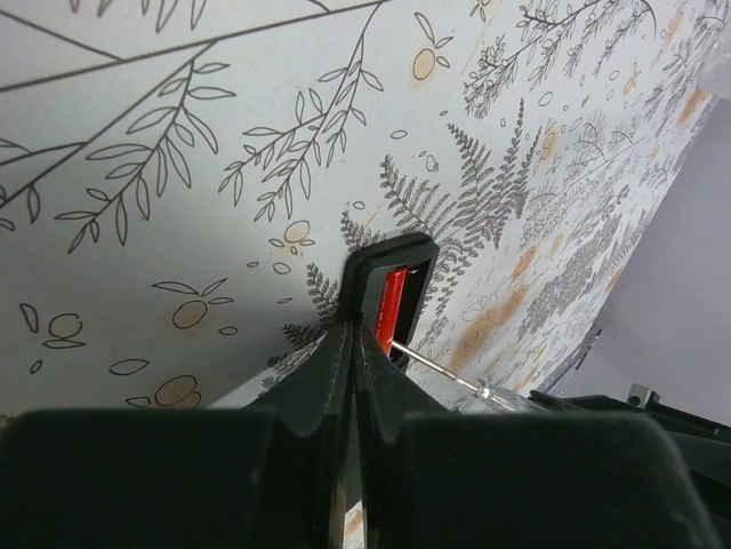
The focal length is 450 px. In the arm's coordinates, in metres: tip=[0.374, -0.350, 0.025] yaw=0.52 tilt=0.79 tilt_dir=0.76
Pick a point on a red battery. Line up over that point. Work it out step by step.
Red battery: pixel (396, 277)
Going straight down, the gripper lands at: (336, 320)
Offset right in the picture ≈ 0.021 m
Offset up in the picture ≈ 0.012 m
Picture right, in the arm's axes = (cos(yaw), sin(yaw)) = (cos(0.52), sin(0.52)) = (0.868, 0.497)
Picture up, in the arm's axes = (-sin(yaw), cos(yaw)) = (-0.497, 0.868)
Move = offset right × picture right + offset up × picture up = 0.021 × (0.868, 0.497) + 0.012 × (-0.497, 0.868) = (0.012, 0.021) m
Goal = tip + move = (0.374, -0.350) + (0.012, 0.021) = (0.386, -0.329) m
Length of the move = √(0.012² + 0.021²) = 0.024 m
Already lined up (within 0.02 m)? 0.024 ≥ 0.02, so no
